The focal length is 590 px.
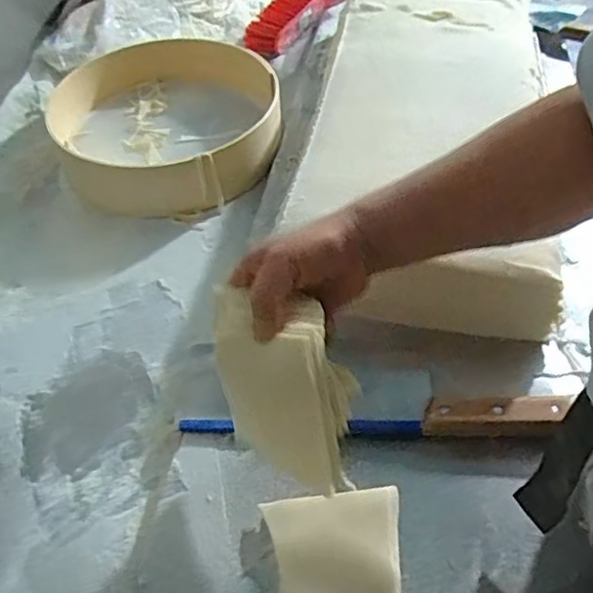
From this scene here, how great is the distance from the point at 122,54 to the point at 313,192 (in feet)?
1.381

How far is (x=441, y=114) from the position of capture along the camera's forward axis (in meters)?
0.642

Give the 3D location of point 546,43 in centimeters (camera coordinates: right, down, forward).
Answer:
(38.4, -39.0, 89.6)

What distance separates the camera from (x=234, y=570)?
43.5 cm

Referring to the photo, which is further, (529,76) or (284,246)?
(529,76)

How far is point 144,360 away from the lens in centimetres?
57.0

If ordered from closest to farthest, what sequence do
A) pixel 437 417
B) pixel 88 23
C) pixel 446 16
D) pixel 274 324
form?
1. pixel 274 324
2. pixel 437 417
3. pixel 446 16
4. pixel 88 23

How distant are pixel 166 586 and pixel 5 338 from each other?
0.300 m

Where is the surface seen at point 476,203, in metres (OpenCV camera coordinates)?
(0.122, -0.064, 0.403)

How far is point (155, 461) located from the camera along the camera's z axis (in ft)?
1.649

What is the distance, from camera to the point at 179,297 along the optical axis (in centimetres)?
61.3

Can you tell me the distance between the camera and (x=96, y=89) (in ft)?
2.592

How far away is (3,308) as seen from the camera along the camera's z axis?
61.1 centimetres

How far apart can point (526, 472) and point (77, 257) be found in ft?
1.632

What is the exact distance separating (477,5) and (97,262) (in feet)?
1.946

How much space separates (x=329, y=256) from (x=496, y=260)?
17.5 cm

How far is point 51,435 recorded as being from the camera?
52.0 centimetres

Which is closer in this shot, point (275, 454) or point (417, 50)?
point (275, 454)

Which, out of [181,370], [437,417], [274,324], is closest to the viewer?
[274,324]

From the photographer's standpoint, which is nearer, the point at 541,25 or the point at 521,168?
the point at 521,168

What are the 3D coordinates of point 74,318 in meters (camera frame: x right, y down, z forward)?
(-0.226, 0.021, 0.598)

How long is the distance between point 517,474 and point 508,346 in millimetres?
127

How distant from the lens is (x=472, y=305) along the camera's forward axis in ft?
1.775
